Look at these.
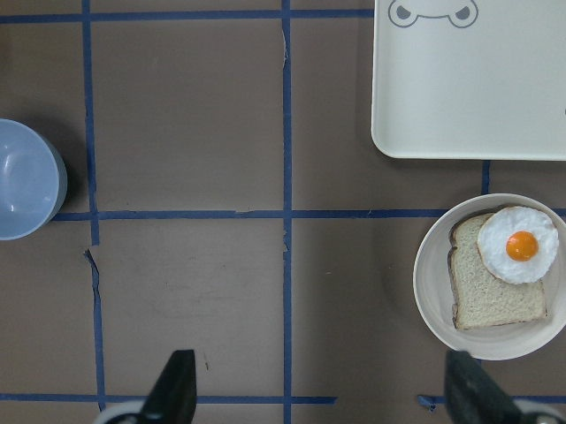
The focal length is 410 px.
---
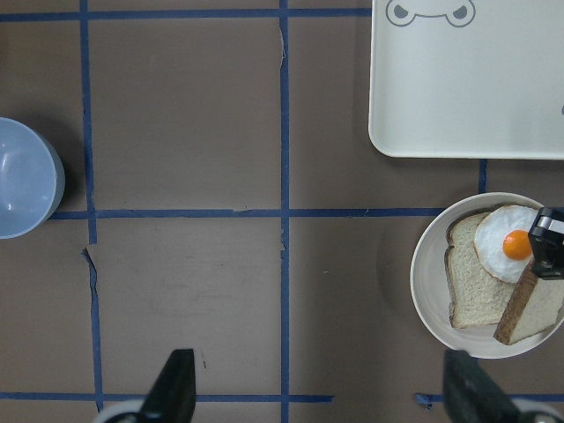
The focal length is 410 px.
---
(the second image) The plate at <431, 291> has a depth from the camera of 49.8 centimeters.
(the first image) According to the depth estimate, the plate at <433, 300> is 49.7 centimeters from the camera.
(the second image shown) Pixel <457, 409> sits 13.4 centimeters from the camera.
